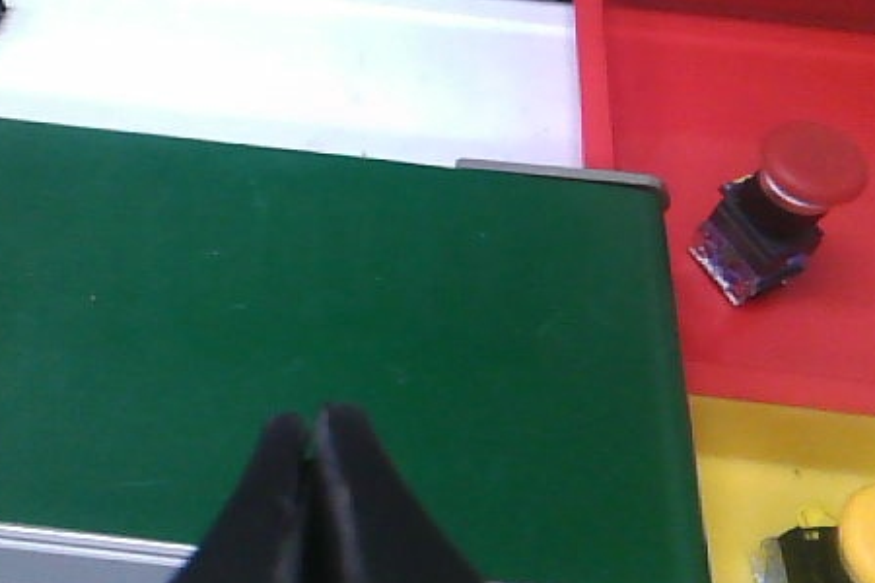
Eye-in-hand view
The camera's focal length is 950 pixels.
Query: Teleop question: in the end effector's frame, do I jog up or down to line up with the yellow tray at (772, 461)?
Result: down
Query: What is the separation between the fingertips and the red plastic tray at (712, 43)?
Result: 17.0 inches
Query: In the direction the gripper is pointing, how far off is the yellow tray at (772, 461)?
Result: 7.9 inches
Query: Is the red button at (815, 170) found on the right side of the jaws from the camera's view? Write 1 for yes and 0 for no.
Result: 1
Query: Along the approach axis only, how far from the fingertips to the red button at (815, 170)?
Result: 8.8 inches
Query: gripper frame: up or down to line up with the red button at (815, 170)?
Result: down
